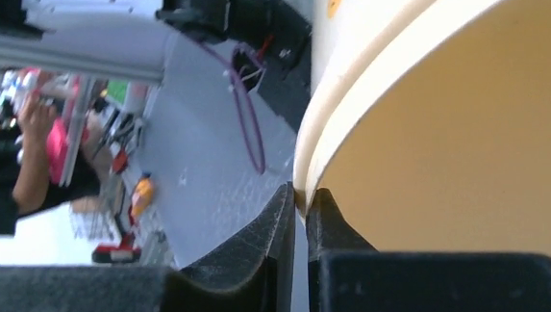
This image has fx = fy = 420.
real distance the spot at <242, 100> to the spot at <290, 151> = 140 millimetres
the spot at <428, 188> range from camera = 174 millimetres
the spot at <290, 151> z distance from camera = 548 millimetres
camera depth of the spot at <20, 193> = 1318 millimetres
